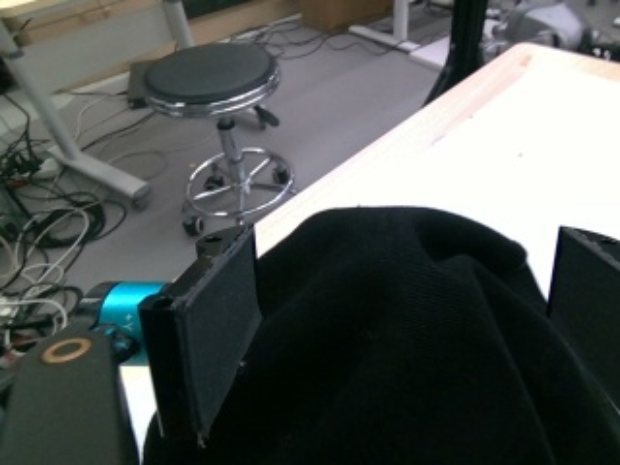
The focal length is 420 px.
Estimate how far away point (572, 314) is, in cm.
9.7
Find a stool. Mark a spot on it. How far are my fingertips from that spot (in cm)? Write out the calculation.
Where the fingertips would meet: at (400, 259), depth: about 11.4 cm
Stool: at (212, 82), depth: about 94.0 cm
Forward = object depth - fingertip depth = 94.0 - 11.4 = 82.6 cm
Right of the fingertips: about -35.1 cm
Down from the fingertips: about -34.4 cm
Total distance = sqrt(forward^2 + right^2 + down^2) = sqrt(82.6^2 + (-35.1)^2 + (-34.4)^2) = 96.1 cm
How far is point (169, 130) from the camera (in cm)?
170.4
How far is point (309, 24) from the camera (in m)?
2.535
